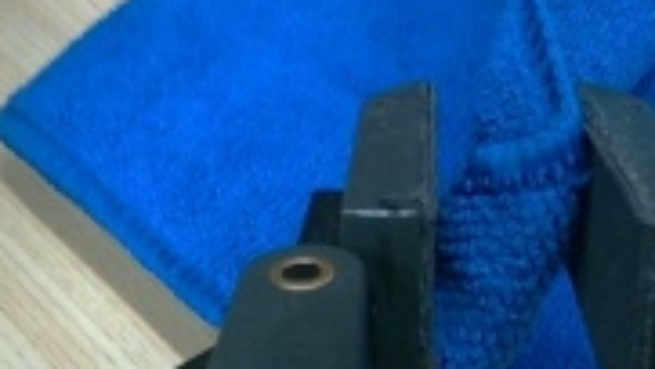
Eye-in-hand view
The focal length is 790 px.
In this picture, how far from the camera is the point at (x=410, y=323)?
roughly 0.077 meters
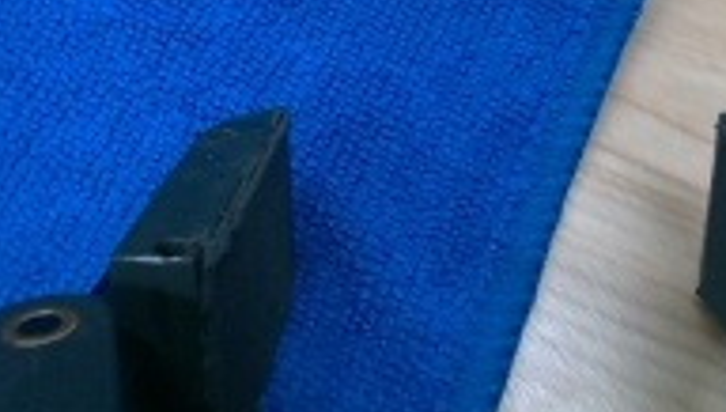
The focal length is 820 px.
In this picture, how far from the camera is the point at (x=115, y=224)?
roughly 0.098 meters
